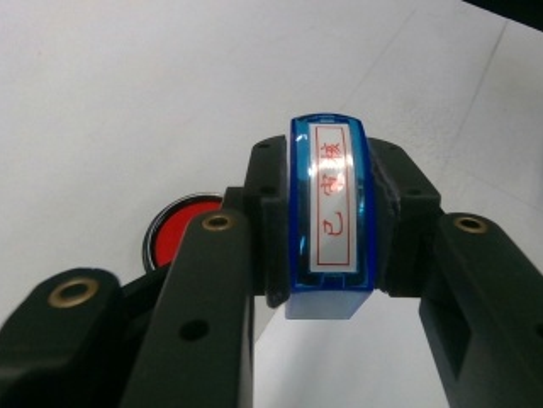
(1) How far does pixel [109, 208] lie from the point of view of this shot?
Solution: ~23.0 cm
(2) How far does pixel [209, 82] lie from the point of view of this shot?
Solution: ~29.4 cm
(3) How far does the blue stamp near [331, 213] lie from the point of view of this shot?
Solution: ~8.7 cm
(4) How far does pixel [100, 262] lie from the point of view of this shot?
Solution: ~21.2 cm
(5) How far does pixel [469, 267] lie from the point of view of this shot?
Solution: ~6.3 cm
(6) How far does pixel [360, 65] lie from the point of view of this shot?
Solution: ~32.2 cm
